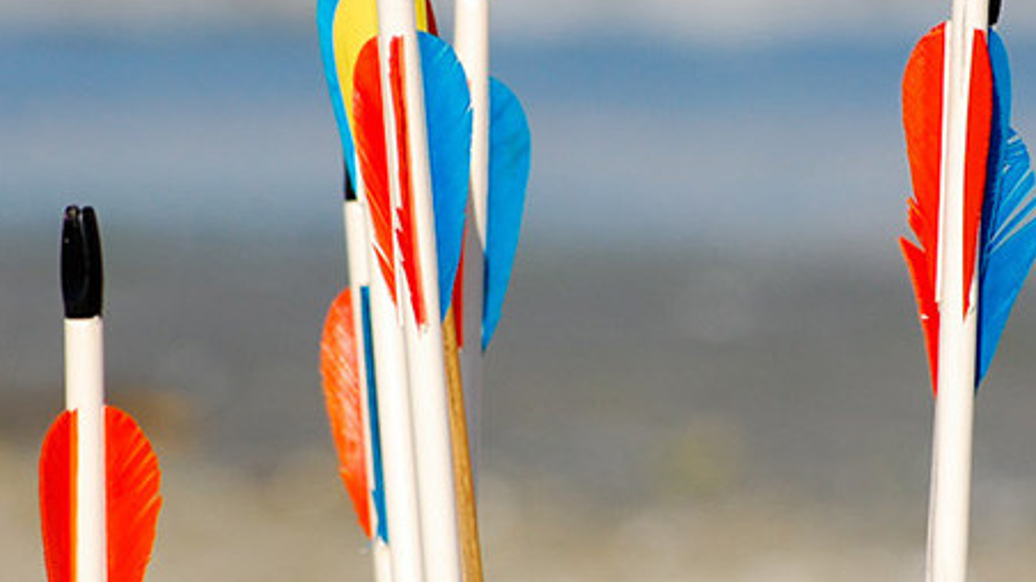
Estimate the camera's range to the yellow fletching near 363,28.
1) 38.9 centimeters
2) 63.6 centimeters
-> 2
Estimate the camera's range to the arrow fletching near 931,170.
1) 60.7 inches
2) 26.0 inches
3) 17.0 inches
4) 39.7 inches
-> 2
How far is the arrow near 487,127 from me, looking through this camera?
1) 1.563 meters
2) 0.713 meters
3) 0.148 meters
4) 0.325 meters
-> 2
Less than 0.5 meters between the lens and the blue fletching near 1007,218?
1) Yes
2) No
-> 2
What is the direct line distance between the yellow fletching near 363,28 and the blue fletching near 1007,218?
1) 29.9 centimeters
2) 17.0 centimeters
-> 2
